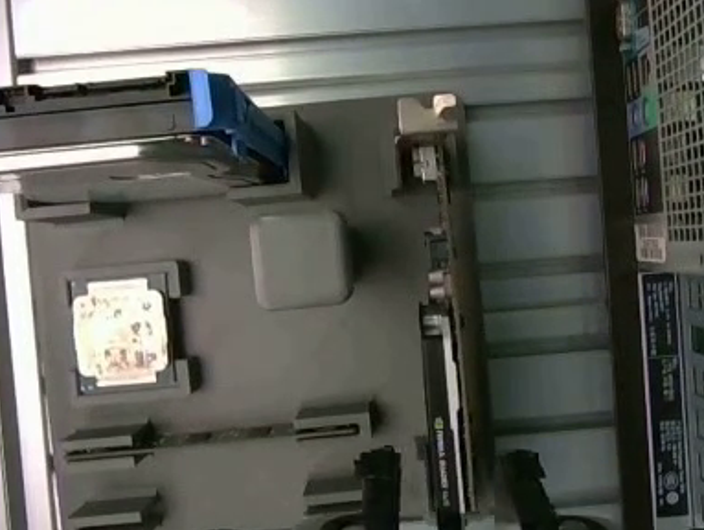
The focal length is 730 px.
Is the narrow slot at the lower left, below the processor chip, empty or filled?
It is filled, with a thin board standing in it.

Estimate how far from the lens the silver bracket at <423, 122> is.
About 235 mm.

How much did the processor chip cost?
Can't tell from the photo.

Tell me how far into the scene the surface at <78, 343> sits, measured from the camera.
About 352 mm.

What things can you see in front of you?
A hard drive, a processor chip, a graphics card, a thin board, a grey tray, a computer case and your gripper fingers.

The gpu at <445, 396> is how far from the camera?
About 282 mm.

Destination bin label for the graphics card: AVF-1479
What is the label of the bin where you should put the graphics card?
AVF-1479

